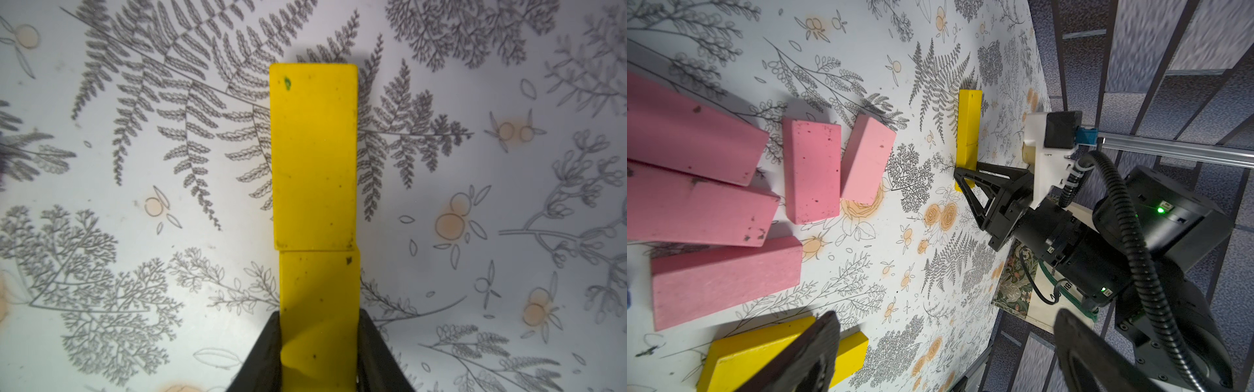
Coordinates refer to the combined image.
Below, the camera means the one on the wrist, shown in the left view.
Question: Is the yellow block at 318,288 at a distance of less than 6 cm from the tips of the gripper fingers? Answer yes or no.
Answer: Yes.

